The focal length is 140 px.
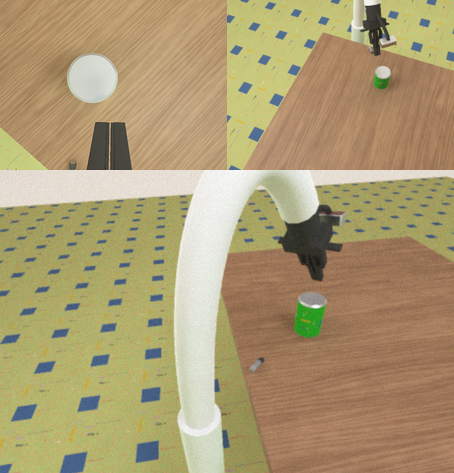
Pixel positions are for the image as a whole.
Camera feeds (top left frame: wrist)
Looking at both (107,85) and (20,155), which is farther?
(20,155)

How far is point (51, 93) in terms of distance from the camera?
298mm

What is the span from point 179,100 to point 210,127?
0.11m

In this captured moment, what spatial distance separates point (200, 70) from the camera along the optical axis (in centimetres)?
33.8

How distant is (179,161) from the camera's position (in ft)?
1.10

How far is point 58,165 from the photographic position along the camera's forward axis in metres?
0.30

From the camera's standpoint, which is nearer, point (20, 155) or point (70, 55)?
point (70, 55)

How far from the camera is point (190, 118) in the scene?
0.34m

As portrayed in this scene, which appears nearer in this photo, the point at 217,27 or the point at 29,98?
the point at 29,98

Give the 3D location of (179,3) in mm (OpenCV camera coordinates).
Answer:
(157, -195, 328)

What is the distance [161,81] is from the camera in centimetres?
32.6

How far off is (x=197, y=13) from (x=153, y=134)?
0.31 metres

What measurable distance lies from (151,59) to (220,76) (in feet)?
0.60

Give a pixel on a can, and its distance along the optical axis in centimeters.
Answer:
[92, 78], 19.8 centimeters

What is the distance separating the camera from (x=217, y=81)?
34.4cm

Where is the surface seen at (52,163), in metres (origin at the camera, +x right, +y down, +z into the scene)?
(-0.133, 0.171, 0.301)

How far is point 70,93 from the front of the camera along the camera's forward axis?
30.2cm

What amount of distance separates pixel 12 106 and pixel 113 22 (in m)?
0.28
